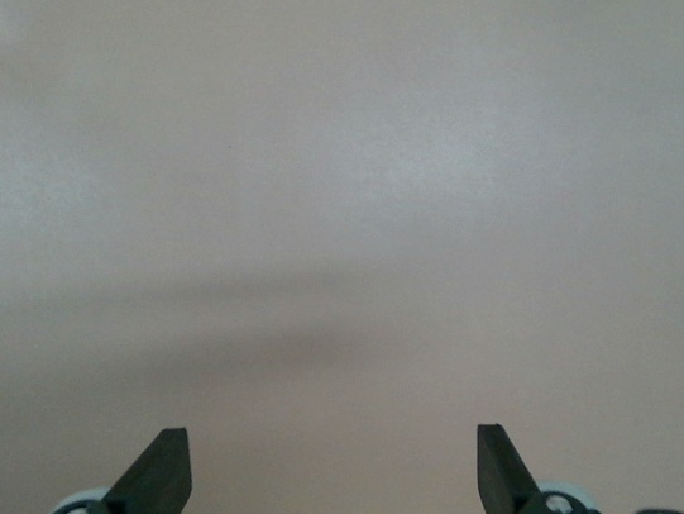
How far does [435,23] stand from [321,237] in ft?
1.007

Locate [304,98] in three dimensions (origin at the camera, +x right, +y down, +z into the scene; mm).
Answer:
(-48, -202, 624)

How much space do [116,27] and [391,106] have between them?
360mm

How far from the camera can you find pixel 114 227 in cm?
65.2

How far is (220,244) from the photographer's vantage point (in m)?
0.648

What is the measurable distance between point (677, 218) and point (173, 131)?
0.667 metres

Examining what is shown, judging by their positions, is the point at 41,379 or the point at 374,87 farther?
the point at 41,379

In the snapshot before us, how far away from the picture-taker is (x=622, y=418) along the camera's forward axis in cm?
65.0

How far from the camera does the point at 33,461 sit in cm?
68.8

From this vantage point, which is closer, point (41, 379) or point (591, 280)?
point (591, 280)

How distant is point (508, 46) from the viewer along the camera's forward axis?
607 millimetres

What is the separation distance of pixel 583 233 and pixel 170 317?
558mm

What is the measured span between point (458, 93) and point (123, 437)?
2.103 feet

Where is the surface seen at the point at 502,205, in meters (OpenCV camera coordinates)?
(0.210, -0.067, 0.628)

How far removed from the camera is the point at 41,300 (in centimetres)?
66.6

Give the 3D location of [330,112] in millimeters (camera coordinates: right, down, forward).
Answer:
(-14, -185, 625)

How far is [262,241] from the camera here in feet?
2.117

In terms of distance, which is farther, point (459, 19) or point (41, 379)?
point (41, 379)

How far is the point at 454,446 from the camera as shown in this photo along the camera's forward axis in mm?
664

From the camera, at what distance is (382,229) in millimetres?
638

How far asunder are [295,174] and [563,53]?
14.76 inches
